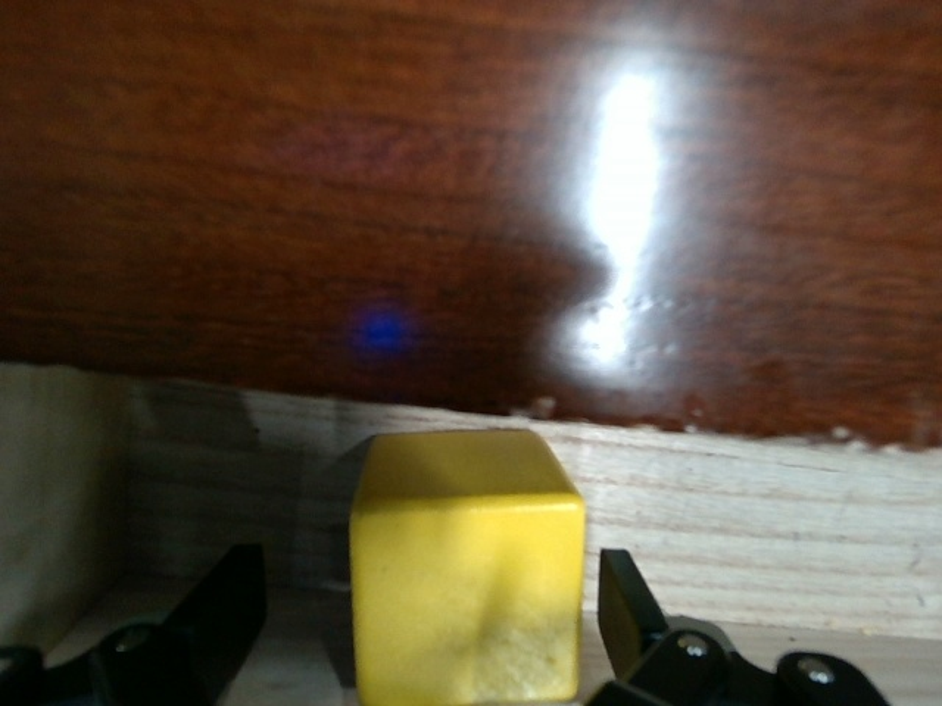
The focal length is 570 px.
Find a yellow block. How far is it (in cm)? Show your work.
Location: (468, 518)
Edges: (352, 568), (582, 568)
Size in pixels = 582 - 352 = 230 px
Real size ~ 4.8 cm
Depth = focal length * real size / size in pixels = 570 * 4.8 / 230 = 11.9 cm
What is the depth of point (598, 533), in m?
0.172
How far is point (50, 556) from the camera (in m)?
0.132
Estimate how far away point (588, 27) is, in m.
0.069
